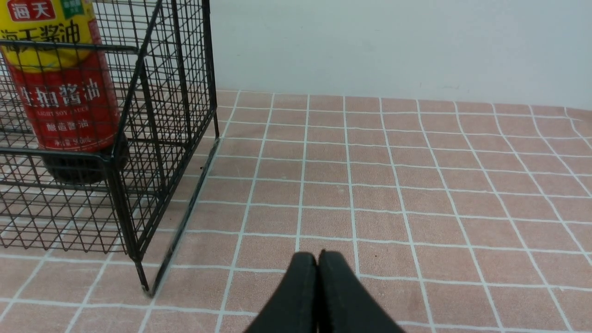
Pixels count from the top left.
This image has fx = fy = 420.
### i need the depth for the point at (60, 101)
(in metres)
around 0.307 metres

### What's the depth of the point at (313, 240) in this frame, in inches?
around 14.5 inches

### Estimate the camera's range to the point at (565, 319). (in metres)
around 0.300 metres

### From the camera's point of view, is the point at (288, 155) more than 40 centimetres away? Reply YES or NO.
YES

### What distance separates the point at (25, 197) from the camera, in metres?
around 0.416 metres

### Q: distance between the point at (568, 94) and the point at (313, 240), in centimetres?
around 45.1 centimetres

